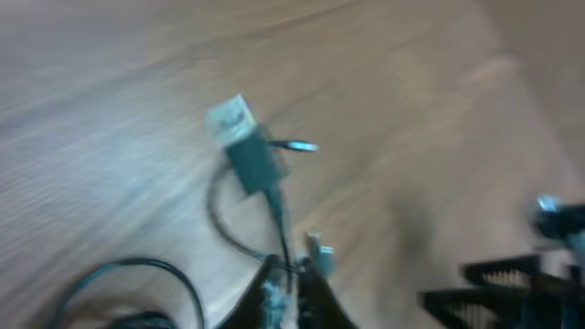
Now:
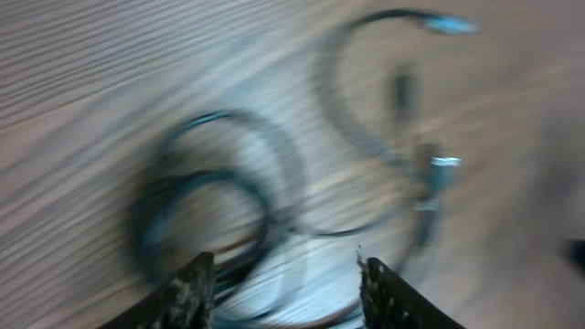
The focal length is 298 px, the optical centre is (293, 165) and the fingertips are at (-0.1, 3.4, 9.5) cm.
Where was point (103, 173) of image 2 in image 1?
out of view
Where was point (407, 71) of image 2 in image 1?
[280, 186]
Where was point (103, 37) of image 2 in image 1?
out of view
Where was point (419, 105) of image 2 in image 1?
[295, 209]
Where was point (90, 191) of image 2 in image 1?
out of view
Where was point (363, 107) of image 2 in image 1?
[242, 224]
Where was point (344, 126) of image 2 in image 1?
[236, 242]
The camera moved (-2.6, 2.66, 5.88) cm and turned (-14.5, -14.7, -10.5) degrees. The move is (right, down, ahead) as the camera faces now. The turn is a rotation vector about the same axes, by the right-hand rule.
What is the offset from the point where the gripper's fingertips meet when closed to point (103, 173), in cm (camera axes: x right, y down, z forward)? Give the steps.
Match in image 1: out of view, so can't triangulate
Depth ≈ 20.1 cm
Right of the camera = (x - centre x) * depth / focal length = (103 - 293) * 20.1 / 298 = -12.8 cm
Down from the camera = (y - centre y) * depth / focal length = (173 - 165) * 20.1 / 298 = 0.5 cm
Offset = (right, down, depth) - fingertips = (-12.8, 0.5, 20.1) - (-0.1, 3.4, 9.5) = (-12.7, -2.9, 10.6) cm
Between the fingers? no
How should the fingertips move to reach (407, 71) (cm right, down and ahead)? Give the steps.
Match in image 1: (280, 186)
Lens distortion: small
With the camera's turn undone = (280, 186) rotated by (14.5, 14.7, 10.5) degrees = (361, 114)
Disparity in x = 361 - 407 = -46 px
Pixels from centre = 361 - 293 = 68 px
Depth = (focal length * move right - pixels from centre * move ahead) / disparity = (298 * (-2.6) - 68 * 5.88) / (-46) = (-774.8 - 399.84) / (-46) = -1174.64 / (-46) = 25.5 cm
Right of the camera = (x - centre x) * depth / focal length = (407 - 293) * 25.5 / 298 = 9.8 cm
Down from the camera = (y - centre y) * depth / focal length = (71 - 165) * 25.5 / 298 = -8.0 cm
Offset = (right, down, depth) - fingertips = (9.8, -8.0, 25.5) - (-0.1, 3.4, 9.5) = (9.9, -11.4, 16.0) cm
Between the fingers? no
